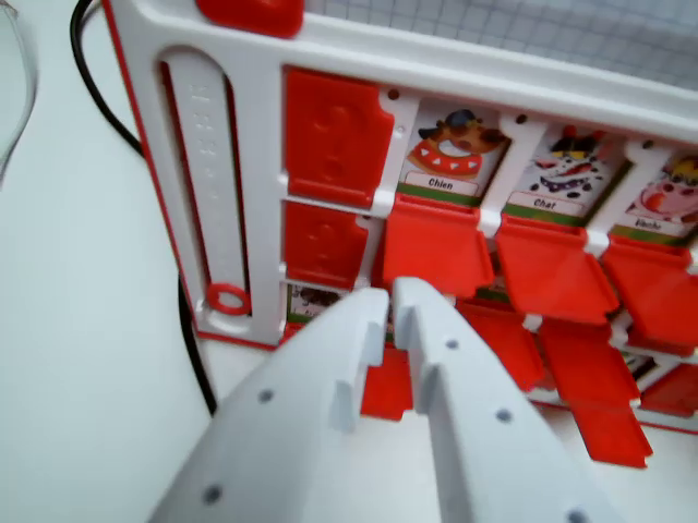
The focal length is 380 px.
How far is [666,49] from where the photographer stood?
0.256ft

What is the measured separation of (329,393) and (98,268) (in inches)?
6.86

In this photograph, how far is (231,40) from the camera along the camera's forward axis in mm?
82

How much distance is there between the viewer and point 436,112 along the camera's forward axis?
0.316 ft

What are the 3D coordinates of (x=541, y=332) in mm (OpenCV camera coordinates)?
(67, 30, 135)

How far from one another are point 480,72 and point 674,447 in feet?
0.706

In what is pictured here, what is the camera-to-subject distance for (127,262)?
0.188 m

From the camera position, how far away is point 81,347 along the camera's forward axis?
185 mm

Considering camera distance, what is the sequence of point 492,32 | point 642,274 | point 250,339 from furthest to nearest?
1. point 250,339
2. point 642,274
3. point 492,32

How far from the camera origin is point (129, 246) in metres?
0.188

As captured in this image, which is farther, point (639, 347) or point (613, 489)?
point (613, 489)

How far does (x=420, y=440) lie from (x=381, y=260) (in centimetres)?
10.8

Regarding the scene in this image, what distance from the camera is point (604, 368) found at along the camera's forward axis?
126mm

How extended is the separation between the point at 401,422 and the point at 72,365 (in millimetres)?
163

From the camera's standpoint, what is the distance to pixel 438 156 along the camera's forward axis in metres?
0.105

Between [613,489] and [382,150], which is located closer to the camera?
[382,150]

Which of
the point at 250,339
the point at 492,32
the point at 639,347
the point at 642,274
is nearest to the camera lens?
the point at 492,32

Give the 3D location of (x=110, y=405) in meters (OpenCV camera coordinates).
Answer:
(-0.117, 0.076, 0.183)

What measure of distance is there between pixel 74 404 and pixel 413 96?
209mm

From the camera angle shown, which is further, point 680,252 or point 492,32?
point 680,252

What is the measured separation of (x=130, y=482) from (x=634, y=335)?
0.228 metres

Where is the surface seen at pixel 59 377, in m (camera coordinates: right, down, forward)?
(-0.143, 0.062, 0.184)

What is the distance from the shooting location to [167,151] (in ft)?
0.355
